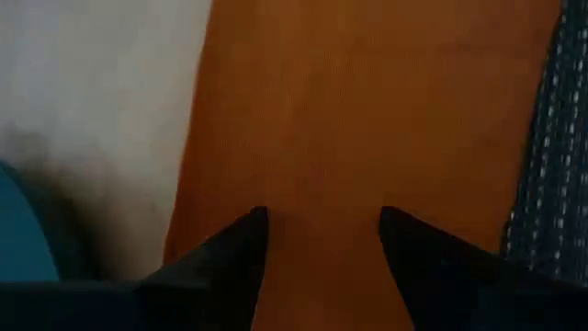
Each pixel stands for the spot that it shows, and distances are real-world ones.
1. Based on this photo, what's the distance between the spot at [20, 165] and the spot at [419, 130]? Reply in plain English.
The distance from the spot at [20, 165] to the spot at [419, 130] is 8.0 inches.
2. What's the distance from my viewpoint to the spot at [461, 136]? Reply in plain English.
The spot at [461, 136] lies at roughly 4.1 inches from the camera.
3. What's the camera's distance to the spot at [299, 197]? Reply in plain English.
Looking through the camera, the spot at [299, 197] is about 4.6 inches away.
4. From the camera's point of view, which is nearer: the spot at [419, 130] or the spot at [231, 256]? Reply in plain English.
For the spot at [419, 130] versus the spot at [231, 256], closer to the camera is the spot at [231, 256].
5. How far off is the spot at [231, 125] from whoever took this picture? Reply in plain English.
The distance between the lens and the spot at [231, 125] is 5.0 inches.
